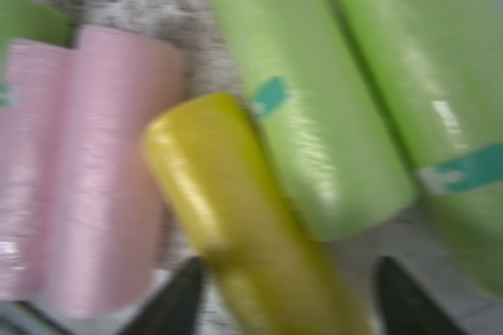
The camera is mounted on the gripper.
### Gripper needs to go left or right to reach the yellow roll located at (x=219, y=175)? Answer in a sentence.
In this image, the yellow roll located at (x=219, y=175) sits on the gripper's left.

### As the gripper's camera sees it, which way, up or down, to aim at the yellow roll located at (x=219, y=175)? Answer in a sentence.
In the camera picture, the jaws need to travel toward the yellow roll located at (x=219, y=175) by going up.

